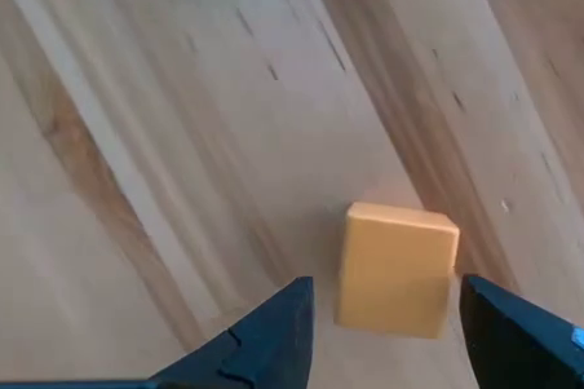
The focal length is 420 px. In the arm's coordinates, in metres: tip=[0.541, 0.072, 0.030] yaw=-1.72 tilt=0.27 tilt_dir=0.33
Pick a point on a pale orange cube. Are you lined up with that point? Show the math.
Pale orange cube: at (402, 239)
Going straight down, the gripper lands at: (391, 290)
Offset right in the image ≈ 0.002 m
Offset up in the image ≈ 0.014 m
Image right, in the arm's axes = (cos(yaw), sin(yaw)) = (cos(-1.72), sin(-1.72)) = (-0.149, -0.989)
Image up, in the arm's axes = (-sin(yaw), cos(yaw)) = (0.989, -0.149)
Move = offset right · image right + offset up · image up = 0.002 · (-0.149, -0.989) + 0.014 · (0.989, -0.149) = (0.014, -0.004) m
Target = tip + move = (0.541, 0.072) + (0.014, -0.004) = (0.555, 0.068) m
Distance to move = √(0.014² + (-0.004)²) = 0.015 m
Lined up (within 0.02 m)? 0.015 < 0.02, so yes
